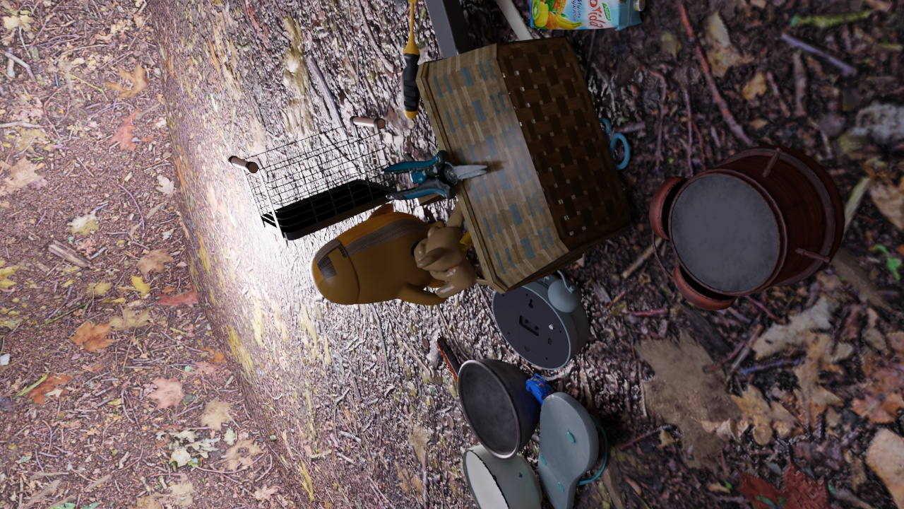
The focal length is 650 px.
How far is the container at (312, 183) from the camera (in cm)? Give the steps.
Endpoints: (254, 204), (388, 157)
True size ≈ 23.7 cm
Size in pixels = √((388 − 254)² + (204 − 157)²) = 142 px
Depth = focal length × true size ÷ size in pixels = 650 × 23.7 ÷ 142 = 108.5 cm
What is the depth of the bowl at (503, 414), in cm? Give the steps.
Endpoints: (498, 360), (498, 457)
True size ≈ 13.8 cm
Size in pixels = 457 − 360 = 97 px
Depth = focal length × true size ÷ size in pixels = 650 × 13.8 ÷ 97 = 92.5 cm
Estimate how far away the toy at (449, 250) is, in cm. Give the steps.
Endpoints: (457, 202), (441, 297)
True size ≈ 13.9 cm
Size in pixels = √((457 − 441)² + (297 − 202)²) = 96 px
Depth = focal length × true size ÷ size in pixels = 650 × 13.9 ÷ 96 = 94.1 cm
